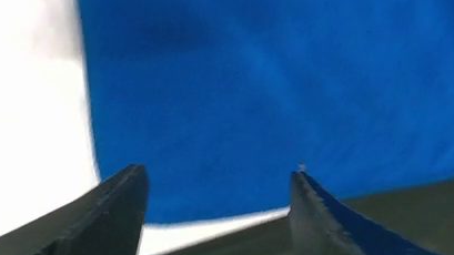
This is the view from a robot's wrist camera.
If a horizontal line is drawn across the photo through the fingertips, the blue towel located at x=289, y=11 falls above it.
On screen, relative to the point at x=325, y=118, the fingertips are lower.
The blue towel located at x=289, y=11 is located 12.7 cm from the end effector's fingertips.
